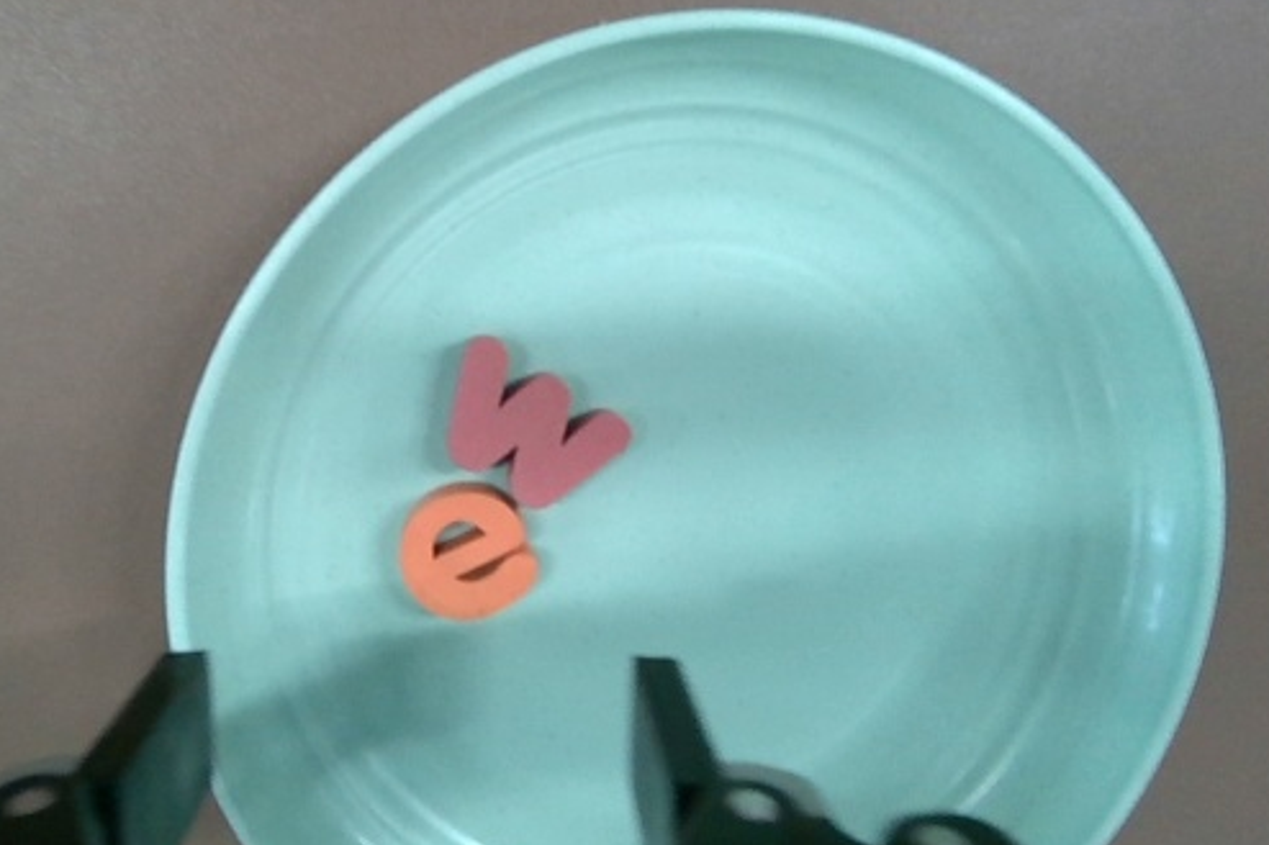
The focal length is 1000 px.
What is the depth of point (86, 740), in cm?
19.8
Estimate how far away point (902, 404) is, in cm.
20.1
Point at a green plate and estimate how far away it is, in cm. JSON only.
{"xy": [897, 365], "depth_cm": 20.0}
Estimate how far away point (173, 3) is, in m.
0.185
